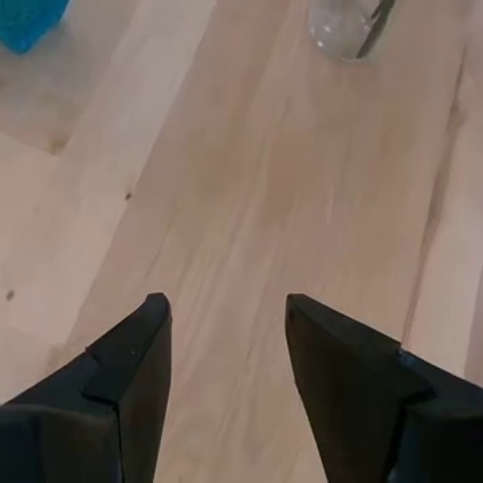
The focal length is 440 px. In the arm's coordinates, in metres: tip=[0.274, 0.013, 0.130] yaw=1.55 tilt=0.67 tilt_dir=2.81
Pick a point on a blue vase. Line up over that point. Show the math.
Blue vase: at (16, 20)
Going straight down, the gripper lands at: (149, 349)
Offset right in the picture ≈ -0.083 m
Offset up in the picture ≈ 0.171 m
Picture right, in the arm's axes = (cos(yaw), sin(yaw)) = (cos(1.55), sin(1.55)) = (0.021, 1.000)
Picture up, in the arm's axes = (-sin(yaw), cos(yaw)) = (-1.000, 0.021)
Move = offset right · picture right + offset up · picture up = -0.083 · (0.021, 1.000) + 0.171 · (-1.000, 0.021) = (-0.173, -0.079) m
New position = tip + move = (0.274, 0.013) + (-0.173, -0.079) = (0.101, -0.066) m
Length of the move = √((-0.173)² + (-0.079)²) = 0.190 m
Lined up already (within 0.02 m)? 0.190 ≥ 0.02, so no
